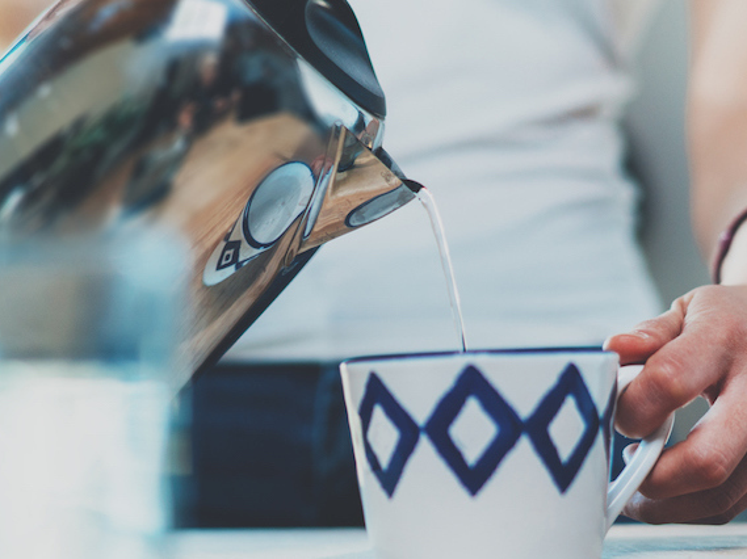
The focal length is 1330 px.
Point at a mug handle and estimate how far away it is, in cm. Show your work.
Pixel: (636, 459)
Endpoints: (608, 529), (638, 366)
Size in the image = √((638 − 608)² + (529 − 366)²) = 166 px
True size ≈ 5.4 cm
Distance = focal length × true size / size in the image = 1330 × 5.4 / 166 = 43.3 cm
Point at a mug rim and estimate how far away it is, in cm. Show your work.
Pixel: (485, 353)
Endpoints: (343, 362), (605, 349)
Size in the image = √((605 − 343)² + (362 − 349)²) = 262 px
True size ≈ 8.0 cm
Distance = focal length × true size / size in the image = 1330 × 8.0 / 262 = 40.6 cm
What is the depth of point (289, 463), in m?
0.699
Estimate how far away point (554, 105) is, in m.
0.748
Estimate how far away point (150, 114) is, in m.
0.345
